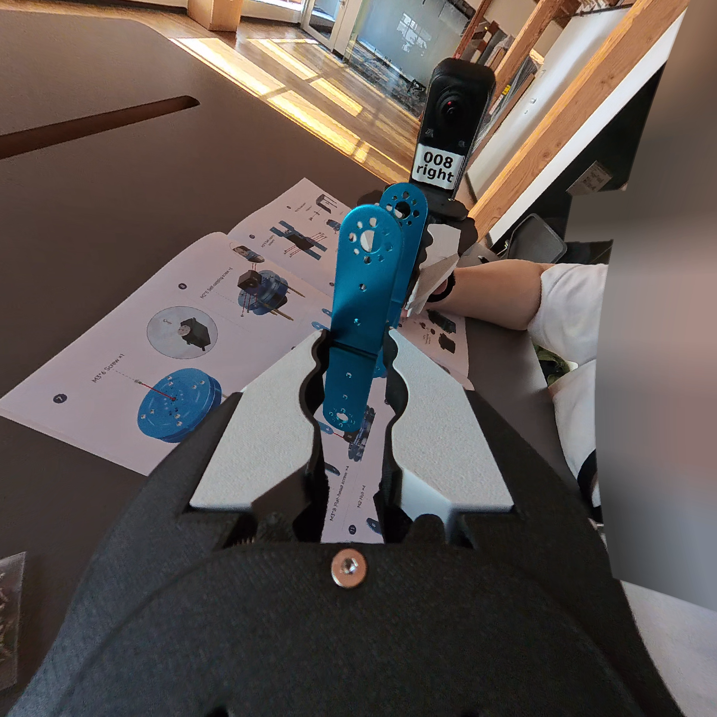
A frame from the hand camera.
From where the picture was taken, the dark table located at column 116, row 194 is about 9.9 in away.
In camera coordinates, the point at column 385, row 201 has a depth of 5.9 in.
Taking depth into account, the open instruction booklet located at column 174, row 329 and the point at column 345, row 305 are 5.3 in apart.
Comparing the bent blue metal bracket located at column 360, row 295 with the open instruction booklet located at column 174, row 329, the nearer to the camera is the bent blue metal bracket.
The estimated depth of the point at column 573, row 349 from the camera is 16.1 in.
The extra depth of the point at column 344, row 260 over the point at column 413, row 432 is 1.6 in.
